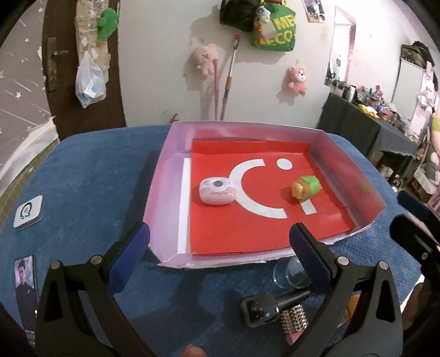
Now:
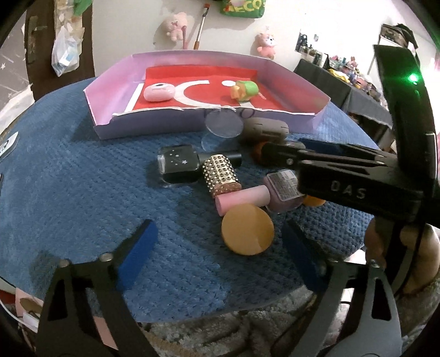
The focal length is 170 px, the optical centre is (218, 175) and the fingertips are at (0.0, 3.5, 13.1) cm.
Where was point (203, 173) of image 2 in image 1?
[281, 321]
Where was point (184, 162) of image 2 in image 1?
[267, 314]
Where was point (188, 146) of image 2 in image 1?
[268, 295]
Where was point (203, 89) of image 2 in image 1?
[260, 178]
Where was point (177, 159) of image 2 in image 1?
[261, 312]
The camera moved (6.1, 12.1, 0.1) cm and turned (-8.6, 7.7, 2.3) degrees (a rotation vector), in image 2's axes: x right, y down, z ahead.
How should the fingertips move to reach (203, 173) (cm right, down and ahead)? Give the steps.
Same point in image 1: (281, 321)
Lens distortion: too large to triangulate
Depth ≈ 13.7 cm
Right of the camera = (x − centre x) × depth / focal length = (203 − 218) × 13.7 / 170 = -1.2 cm
Down from the camera = (y − centre y) × depth / focal length = (173 − 175) × 13.7 / 170 = -0.2 cm
Offset = (right, down, depth) − fingertips = (-1.2, -0.2, 13.7) − (0.0, 3.5, 13.1) = (-1.2, -3.7, 0.6) cm
Would the fingertips close on that exact spot? no
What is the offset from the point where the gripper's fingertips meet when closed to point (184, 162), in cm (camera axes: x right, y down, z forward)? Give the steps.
Same point in image 1: (267, 314)
Lens distortion: too large to triangulate
Depth ≈ 13.7 cm
Right of the camera = (x − centre x) × depth / focal length = (184 − 218) × 13.7 / 170 = -2.7 cm
Down from the camera = (y − centre y) × depth / focal length = (162 − 175) × 13.7 / 170 = -1.0 cm
Offset = (right, down, depth) − fingertips = (-2.7, -1.0, 13.7) − (0.0, 3.5, 13.1) = (-2.7, -4.5, 0.6) cm
Would the fingertips close on that exact spot? no
